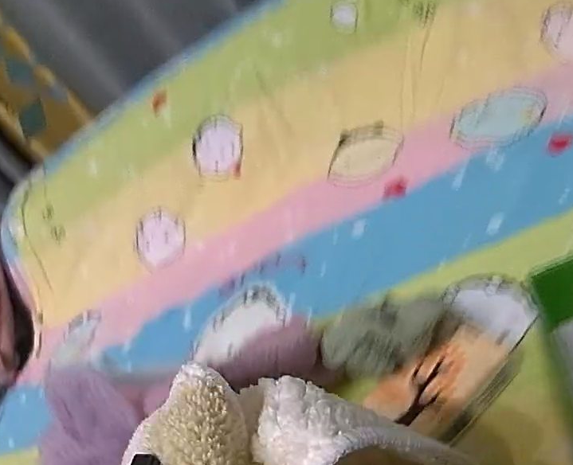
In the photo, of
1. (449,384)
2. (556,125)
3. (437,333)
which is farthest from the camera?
(556,125)

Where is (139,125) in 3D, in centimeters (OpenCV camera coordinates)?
(-18.9, -14.9, 62.8)

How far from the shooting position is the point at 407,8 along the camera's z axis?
1.740ft

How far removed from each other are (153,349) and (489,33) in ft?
1.672

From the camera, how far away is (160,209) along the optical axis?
0.630 metres

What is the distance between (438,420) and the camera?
8.56 inches

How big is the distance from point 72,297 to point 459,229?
1.826 ft

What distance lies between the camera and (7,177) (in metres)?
1.042

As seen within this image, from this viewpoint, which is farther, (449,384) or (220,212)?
(220,212)

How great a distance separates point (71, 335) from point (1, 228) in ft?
0.778

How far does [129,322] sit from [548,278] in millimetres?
479

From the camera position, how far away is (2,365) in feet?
2.171

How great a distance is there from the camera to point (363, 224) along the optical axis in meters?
0.436

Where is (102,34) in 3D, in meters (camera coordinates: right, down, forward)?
(-0.364, -0.435, 0.931)

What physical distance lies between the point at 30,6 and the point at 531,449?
112.1 cm

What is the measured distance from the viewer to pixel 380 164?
0.501m

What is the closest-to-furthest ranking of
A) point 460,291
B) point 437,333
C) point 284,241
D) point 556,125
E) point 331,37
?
point 437,333, point 460,291, point 556,125, point 284,241, point 331,37

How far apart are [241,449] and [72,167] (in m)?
0.648

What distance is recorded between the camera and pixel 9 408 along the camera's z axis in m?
0.554

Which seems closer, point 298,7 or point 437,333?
point 437,333

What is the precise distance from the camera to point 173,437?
4.38 inches

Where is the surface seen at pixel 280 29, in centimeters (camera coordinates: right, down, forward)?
(-0.2, -25.4, 57.7)

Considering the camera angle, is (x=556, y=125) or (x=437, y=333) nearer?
(x=437, y=333)
